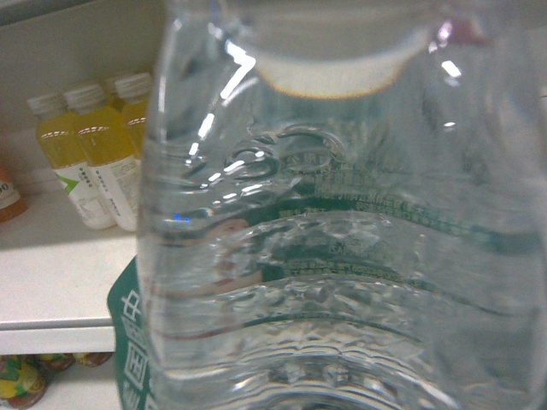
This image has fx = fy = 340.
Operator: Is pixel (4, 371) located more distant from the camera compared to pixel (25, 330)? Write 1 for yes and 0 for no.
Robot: 1
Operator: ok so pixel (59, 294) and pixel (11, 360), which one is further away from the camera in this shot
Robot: pixel (11, 360)
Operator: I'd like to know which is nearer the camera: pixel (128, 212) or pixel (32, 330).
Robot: pixel (32, 330)
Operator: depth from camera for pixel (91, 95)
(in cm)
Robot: 37.8cm
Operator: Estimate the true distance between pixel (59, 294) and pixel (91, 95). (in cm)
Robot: 22.3cm
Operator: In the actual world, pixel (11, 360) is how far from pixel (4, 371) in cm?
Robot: 1.9cm
